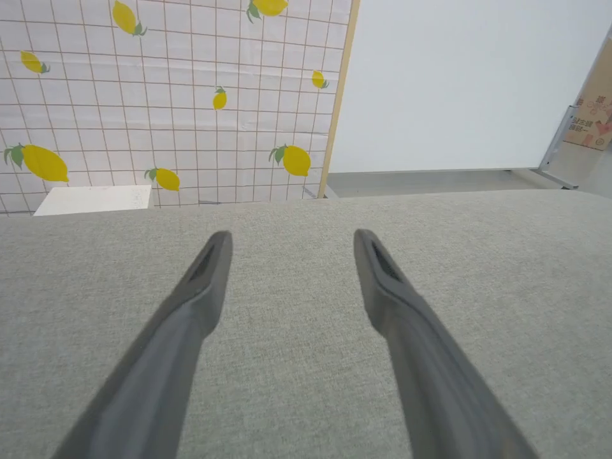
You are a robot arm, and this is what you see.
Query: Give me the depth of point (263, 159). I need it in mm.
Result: 814mm
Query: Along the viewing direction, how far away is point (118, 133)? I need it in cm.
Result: 66.0cm
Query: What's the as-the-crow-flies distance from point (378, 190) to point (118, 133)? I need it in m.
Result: 0.894m
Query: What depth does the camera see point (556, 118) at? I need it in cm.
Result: 132.0cm
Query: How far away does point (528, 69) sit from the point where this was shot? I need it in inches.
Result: 44.5in
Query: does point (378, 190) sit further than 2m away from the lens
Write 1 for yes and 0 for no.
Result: 0
